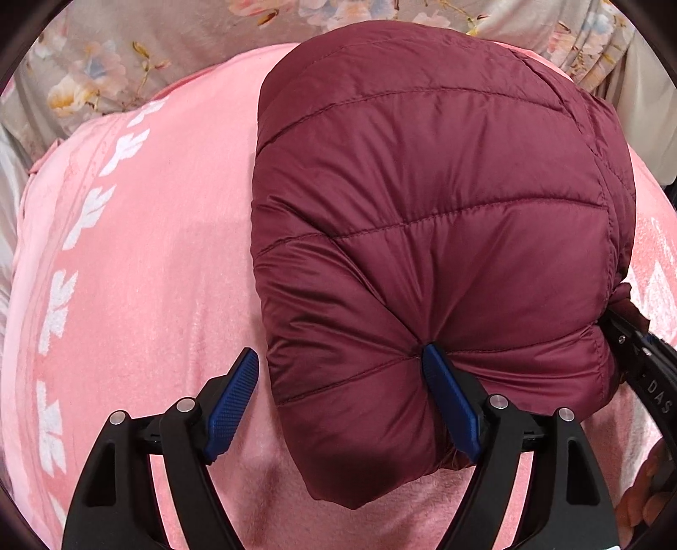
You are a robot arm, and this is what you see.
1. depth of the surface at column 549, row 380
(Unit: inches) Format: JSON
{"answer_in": 3.3}
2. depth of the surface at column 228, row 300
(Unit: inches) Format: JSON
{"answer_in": 6.0}
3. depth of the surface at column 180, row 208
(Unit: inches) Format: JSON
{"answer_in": 7.9}
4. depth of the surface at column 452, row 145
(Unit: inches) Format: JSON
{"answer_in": 3.6}
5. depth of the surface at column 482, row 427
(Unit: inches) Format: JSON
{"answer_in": 2.5}
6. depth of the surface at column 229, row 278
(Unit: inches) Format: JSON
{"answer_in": 6.3}
